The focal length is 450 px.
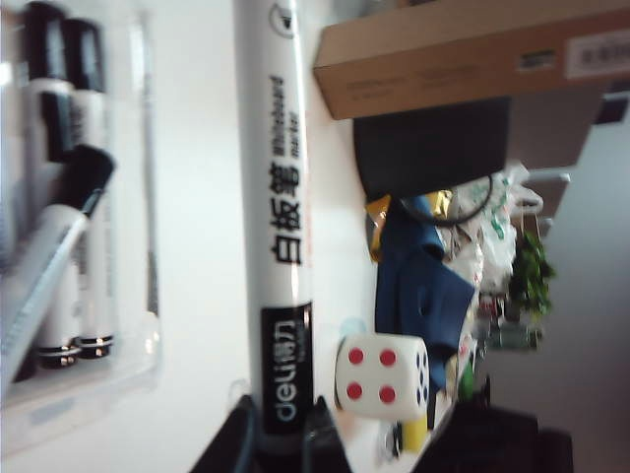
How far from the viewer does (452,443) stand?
2368 millimetres

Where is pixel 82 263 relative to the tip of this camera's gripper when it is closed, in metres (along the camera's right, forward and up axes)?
(-0.088, 0.086, 0.027)

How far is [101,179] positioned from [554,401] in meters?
3.870

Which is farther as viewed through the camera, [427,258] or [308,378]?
[427,258]

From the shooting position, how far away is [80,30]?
0.614 feet

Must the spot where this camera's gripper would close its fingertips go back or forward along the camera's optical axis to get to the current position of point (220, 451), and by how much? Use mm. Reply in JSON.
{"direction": "back", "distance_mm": 21}

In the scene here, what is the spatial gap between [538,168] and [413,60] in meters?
1.204

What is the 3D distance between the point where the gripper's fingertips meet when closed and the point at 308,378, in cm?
1.0

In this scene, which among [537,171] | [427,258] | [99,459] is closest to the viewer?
[99,459]

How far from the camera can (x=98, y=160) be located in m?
0.177

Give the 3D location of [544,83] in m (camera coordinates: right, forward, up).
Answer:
(0.196, 0.398, 0.137)

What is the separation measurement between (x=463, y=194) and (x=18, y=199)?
1.054 m

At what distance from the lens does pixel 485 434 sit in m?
2.369

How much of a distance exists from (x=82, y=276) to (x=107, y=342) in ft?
0.100

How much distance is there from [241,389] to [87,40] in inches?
8.87

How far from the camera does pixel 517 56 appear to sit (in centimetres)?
38.1

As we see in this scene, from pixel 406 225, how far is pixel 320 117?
0.222 metres

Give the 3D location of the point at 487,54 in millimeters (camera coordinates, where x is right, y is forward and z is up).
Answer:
(141, 384, 156)

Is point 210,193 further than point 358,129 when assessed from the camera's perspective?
No

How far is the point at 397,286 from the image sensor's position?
0.593 meters

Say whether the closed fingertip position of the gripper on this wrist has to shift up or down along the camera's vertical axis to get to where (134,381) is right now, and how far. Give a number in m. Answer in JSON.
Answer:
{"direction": "down", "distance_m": 0.034}

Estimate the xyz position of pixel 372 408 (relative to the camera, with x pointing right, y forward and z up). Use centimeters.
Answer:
(4.8, 44.1, -16.8)

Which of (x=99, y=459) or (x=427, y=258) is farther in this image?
(x=427, y=258)

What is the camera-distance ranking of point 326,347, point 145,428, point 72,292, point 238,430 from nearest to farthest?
point 238,430 < point 72,292 < point 145,428 < point 326,347

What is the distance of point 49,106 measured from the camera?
0.175 meters

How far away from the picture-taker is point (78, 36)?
186 mm

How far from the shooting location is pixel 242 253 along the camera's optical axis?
313 mm
